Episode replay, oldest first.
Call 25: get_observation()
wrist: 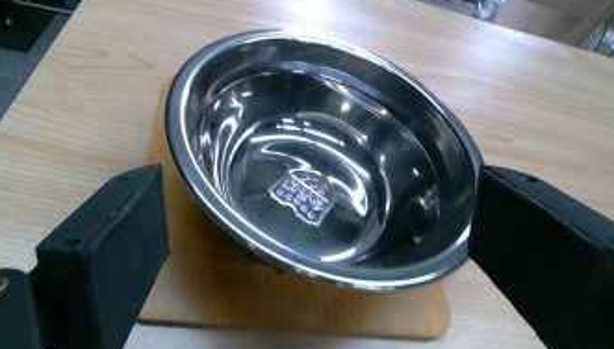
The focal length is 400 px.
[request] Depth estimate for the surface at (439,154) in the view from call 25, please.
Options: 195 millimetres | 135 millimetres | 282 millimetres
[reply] 195 millimetres
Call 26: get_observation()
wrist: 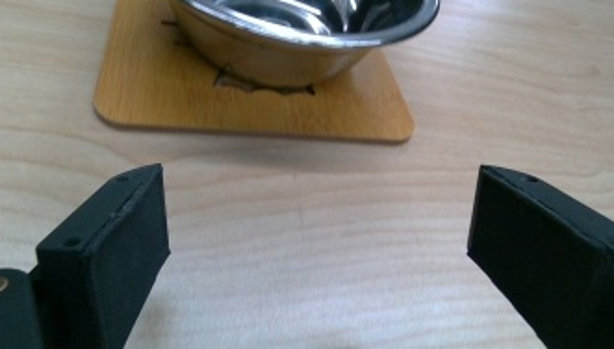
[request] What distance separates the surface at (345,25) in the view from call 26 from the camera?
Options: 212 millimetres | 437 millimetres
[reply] 212 millimetres
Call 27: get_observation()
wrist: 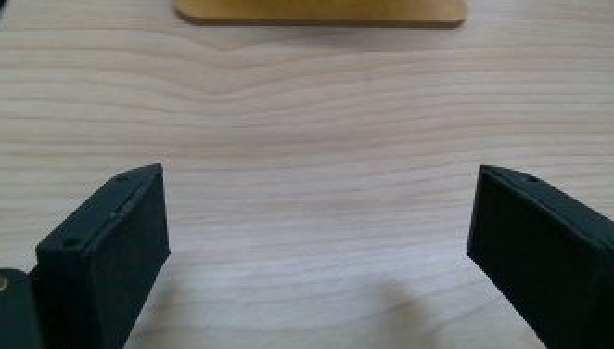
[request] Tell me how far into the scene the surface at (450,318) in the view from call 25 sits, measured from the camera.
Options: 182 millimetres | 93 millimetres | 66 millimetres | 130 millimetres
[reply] 182 millimetres
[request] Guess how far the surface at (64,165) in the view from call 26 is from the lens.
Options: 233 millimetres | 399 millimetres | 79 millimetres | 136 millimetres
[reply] 136 millimetres
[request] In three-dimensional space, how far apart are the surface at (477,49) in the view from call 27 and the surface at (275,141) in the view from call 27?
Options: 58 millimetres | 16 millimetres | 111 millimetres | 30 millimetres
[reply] 111 millimetres
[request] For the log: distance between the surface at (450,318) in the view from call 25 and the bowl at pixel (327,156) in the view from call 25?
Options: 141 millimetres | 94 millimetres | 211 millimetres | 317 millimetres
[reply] 94 millimetres
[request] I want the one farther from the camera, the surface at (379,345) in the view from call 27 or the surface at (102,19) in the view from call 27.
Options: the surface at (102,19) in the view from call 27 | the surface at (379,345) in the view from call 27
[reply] the surface at (102,19) in the view from call 27
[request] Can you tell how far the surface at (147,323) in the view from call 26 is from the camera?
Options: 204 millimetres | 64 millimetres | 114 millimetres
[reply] 114 millimetres
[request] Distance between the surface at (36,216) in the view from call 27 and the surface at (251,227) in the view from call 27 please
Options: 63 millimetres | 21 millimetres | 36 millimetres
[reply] 63 millimetres
